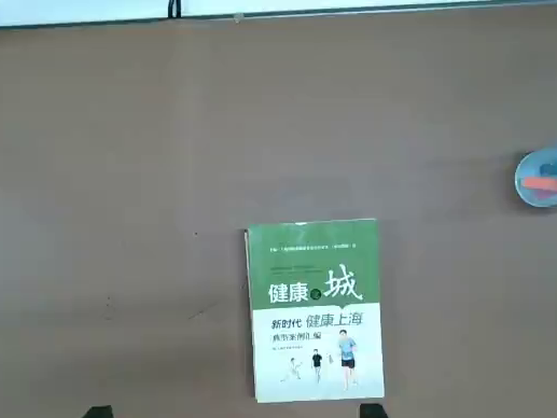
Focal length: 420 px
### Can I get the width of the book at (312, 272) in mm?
173 mm.

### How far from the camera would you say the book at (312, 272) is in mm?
559 mm.

